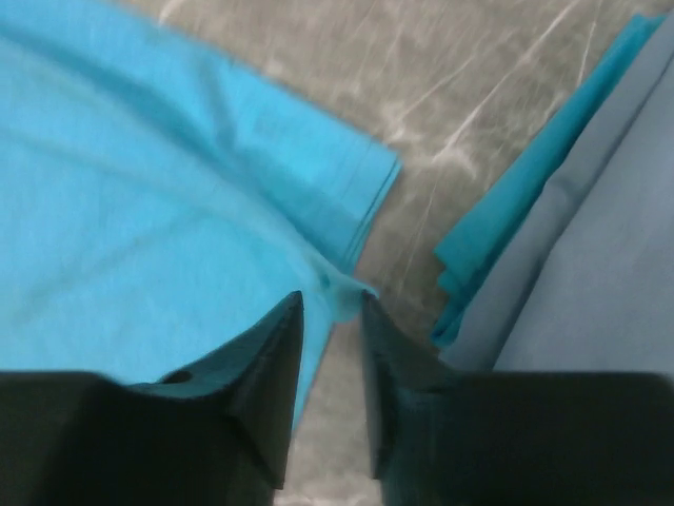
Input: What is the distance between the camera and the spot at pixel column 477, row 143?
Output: Approx. 19.5 cm
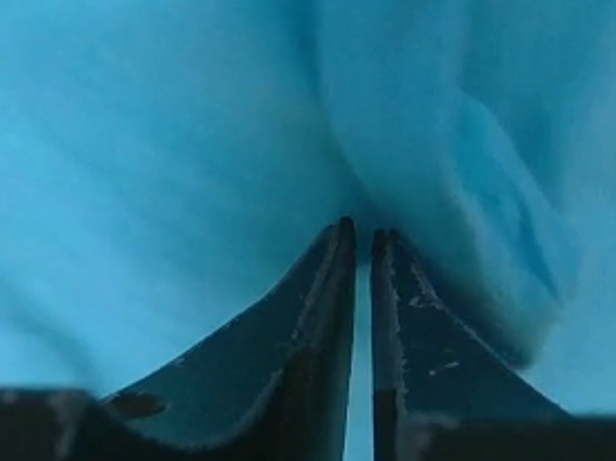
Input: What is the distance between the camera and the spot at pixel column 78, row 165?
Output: Approx. 14.3 cm
